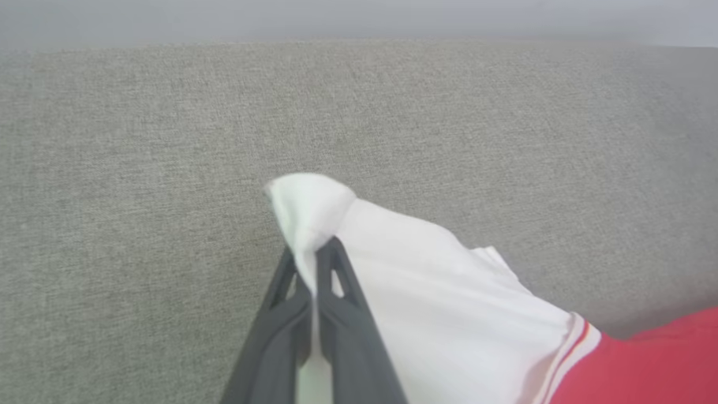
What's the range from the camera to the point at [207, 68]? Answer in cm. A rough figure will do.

23 centimeters

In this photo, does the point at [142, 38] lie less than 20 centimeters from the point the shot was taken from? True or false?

false

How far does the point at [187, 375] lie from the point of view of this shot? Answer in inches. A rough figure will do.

6 inches

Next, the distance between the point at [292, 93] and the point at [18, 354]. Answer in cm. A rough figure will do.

19 centimeters

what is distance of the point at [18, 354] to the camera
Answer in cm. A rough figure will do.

14 centimeters

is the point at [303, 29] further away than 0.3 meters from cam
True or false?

true

